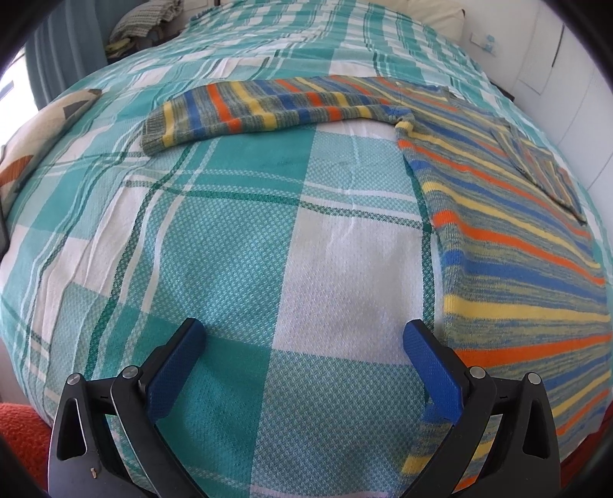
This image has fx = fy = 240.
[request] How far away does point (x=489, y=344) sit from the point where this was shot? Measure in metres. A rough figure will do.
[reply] Point (x=489, y=344) sits about 0.09 metres away.
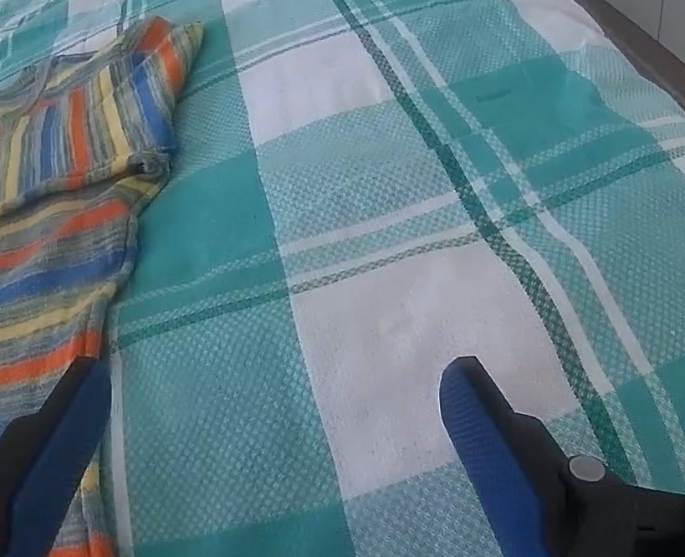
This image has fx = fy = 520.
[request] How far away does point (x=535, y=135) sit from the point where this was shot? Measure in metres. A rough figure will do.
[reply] Point (x=535, y=135) sits about 0.22 metres away.
